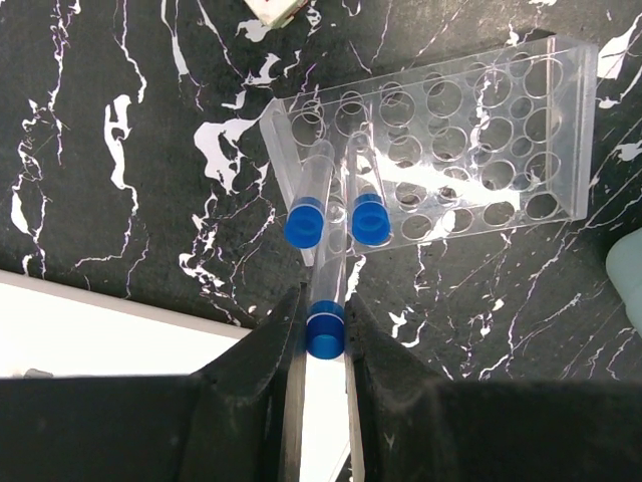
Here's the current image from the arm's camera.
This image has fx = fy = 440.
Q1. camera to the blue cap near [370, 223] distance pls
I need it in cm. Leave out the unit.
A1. 14.6

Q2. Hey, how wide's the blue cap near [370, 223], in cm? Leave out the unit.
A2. 1.2

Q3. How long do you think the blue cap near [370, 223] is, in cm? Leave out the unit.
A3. 1.8

